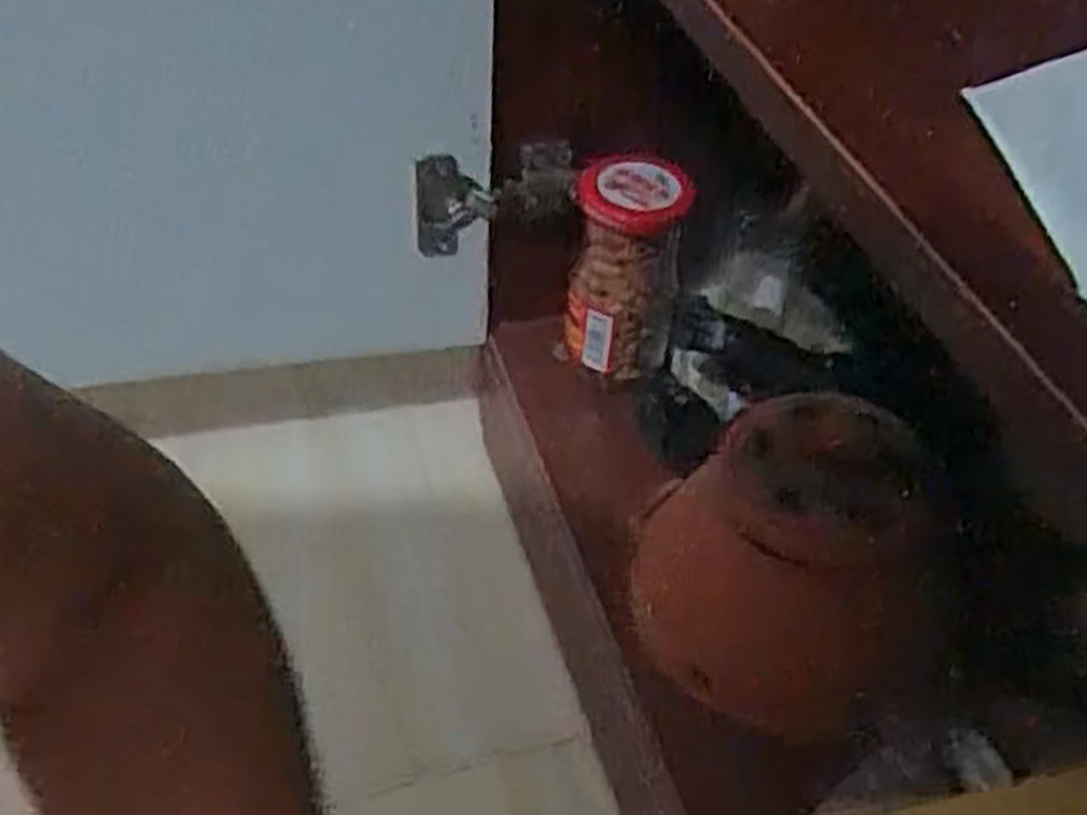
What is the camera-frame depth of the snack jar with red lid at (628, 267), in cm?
60.8
